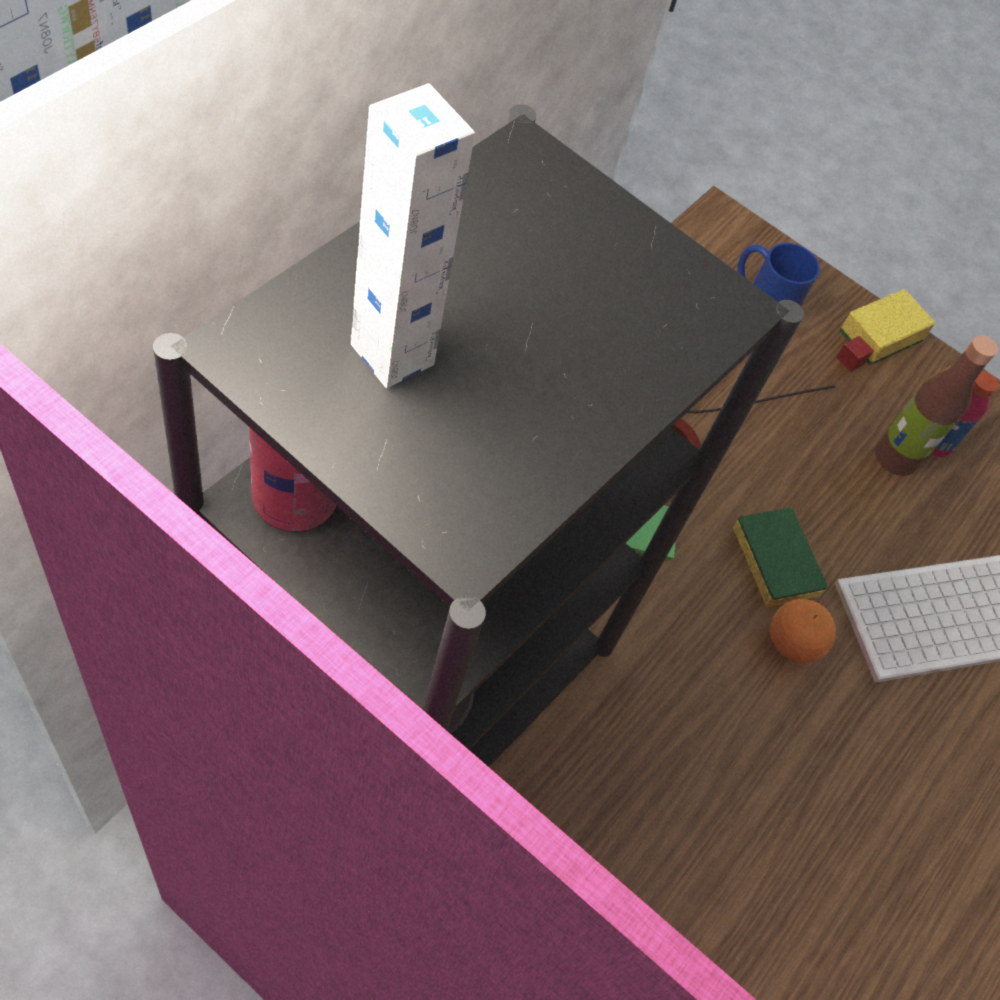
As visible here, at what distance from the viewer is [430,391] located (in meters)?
0.766

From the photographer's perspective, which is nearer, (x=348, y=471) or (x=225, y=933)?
(x=348, y=471)

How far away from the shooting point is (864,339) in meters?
1.620

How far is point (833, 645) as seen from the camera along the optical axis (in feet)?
4.574

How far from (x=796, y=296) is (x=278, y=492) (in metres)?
0.920

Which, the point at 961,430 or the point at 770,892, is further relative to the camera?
the point at 961,430

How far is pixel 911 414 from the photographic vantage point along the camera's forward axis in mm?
1464

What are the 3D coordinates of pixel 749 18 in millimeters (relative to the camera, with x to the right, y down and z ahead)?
(696, -1342, 3330)

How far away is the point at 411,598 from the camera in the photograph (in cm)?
90.1

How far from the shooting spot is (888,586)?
1.428 m

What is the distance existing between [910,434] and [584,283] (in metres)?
0.787

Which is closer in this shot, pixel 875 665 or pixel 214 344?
pixel 214 344

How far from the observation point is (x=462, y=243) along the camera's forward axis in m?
0.837

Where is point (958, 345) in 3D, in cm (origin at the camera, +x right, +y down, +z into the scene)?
(107.4, -36.2, 279.9)

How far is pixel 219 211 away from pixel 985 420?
1057 millimetres

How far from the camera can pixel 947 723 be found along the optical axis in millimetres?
1364

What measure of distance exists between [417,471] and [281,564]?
21.2 cm
